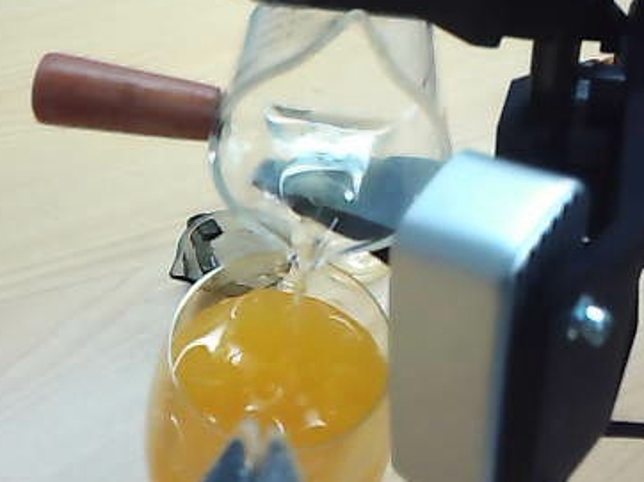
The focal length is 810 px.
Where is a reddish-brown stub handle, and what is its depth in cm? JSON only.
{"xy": [79, 91], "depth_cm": 20.3}
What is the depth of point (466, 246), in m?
0.116
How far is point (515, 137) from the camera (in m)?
0.194
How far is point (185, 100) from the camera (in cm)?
20.5
